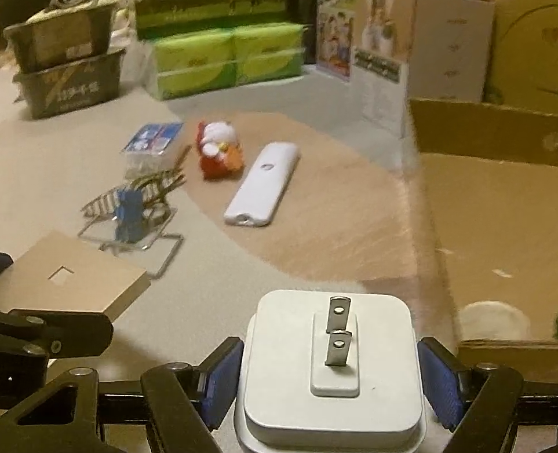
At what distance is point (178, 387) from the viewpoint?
0.086 meters

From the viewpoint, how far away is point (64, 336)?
138mm

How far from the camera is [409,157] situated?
1.182ft

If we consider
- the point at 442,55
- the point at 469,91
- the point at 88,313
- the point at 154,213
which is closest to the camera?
the point at 88,313

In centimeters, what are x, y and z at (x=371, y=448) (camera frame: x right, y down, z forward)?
(2.3, 5.7, 9.9)

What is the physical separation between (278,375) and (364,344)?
2.7cm

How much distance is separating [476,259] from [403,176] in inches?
5.43

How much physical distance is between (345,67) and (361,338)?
0.661 metres

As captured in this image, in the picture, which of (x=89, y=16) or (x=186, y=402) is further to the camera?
(x=89, y=16)

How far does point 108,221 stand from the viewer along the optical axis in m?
0.370

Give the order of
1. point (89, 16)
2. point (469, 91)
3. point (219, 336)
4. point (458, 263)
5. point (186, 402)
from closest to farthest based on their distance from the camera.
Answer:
point (186, 402), point (219, 336), point (458, 263), point (469, 91), point (89, 16)

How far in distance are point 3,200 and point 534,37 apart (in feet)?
2.097

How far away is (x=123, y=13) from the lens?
691 mm

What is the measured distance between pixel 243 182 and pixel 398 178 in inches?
6.00

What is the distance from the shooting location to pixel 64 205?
399 millimetres

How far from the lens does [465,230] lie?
336 mm

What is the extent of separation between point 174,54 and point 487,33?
44.7 cm

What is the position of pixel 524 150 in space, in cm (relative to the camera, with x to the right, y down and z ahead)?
(27.4, -8.9, 42.8)

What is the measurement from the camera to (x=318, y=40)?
0.749 m

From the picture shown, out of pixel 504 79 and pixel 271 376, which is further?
pixel 504 79

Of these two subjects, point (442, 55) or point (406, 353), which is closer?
point (406, 353)

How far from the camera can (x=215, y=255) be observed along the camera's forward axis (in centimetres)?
32.5

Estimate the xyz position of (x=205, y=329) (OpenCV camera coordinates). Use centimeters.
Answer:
(-4.7, 6.3, 26.3)
